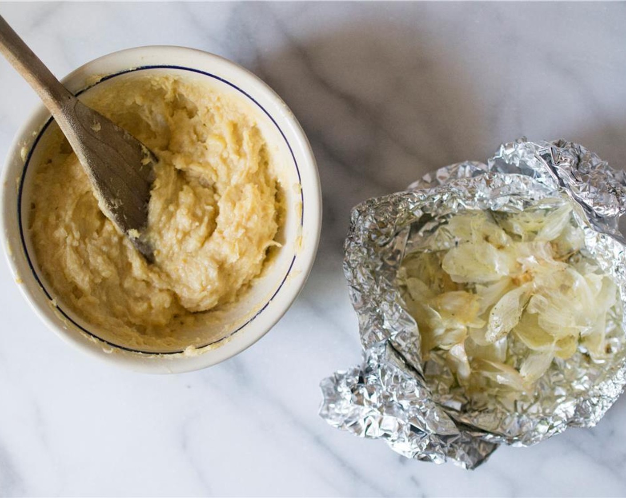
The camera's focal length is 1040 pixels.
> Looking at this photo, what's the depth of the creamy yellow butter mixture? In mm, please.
That's 484 mm.
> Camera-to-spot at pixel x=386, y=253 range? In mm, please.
Roughly 518 mm from the viewpoint.
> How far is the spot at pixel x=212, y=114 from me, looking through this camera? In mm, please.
491 mm, roughly.
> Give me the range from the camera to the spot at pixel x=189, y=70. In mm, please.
472 mm.
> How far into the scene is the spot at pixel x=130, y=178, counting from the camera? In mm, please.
I'd estimate 477 mm.
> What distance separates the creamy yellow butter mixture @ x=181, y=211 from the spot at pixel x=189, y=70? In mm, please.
Best guess: 65 mm.
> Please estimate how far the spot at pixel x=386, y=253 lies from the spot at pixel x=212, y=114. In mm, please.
About 110 mm apart.
